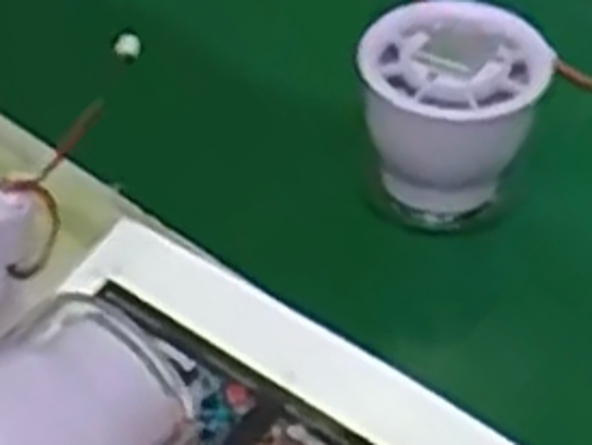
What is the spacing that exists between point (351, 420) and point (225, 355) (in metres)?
0.043

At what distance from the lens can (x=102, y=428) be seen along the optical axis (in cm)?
34.0

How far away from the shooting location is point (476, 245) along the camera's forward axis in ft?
1.839

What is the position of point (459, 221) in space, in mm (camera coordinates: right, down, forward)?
(56, 0, 483)

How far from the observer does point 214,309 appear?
0.416 m

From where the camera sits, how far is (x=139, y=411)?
0.344m

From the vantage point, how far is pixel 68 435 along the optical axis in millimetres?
338

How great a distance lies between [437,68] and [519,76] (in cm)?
2.8

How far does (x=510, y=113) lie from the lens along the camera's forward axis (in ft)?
1.454

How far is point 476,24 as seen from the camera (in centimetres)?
45.9

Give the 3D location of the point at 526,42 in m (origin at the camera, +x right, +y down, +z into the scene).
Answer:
(0.074, -0.058, 0.457)

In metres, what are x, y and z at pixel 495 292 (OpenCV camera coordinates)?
(0.082, 0.029, 0.573)

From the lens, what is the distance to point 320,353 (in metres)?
0.406

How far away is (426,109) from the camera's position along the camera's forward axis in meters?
0.443
